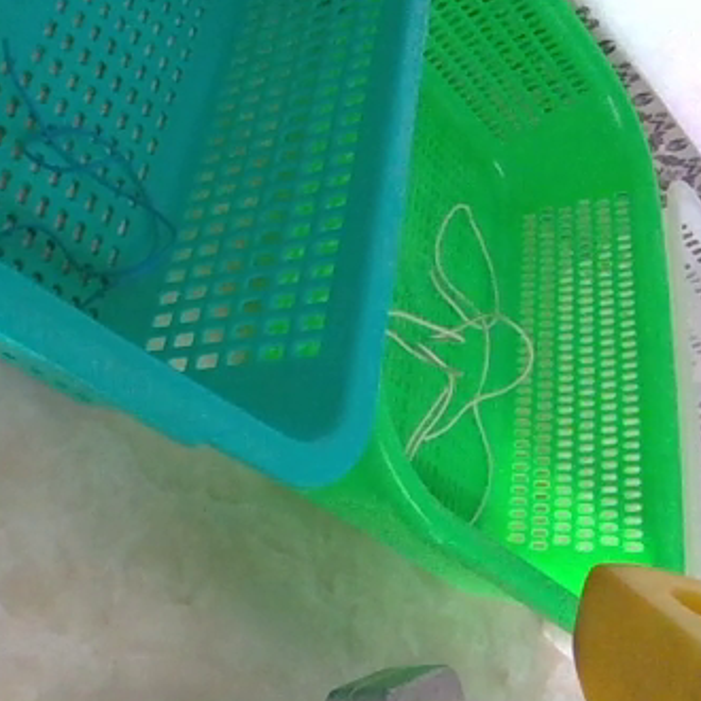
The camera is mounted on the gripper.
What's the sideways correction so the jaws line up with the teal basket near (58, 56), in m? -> It comes to 0.073 metres left.
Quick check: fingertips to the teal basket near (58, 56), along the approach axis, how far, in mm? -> The teal basket near (58, 56) is 281 millimetres ahead.
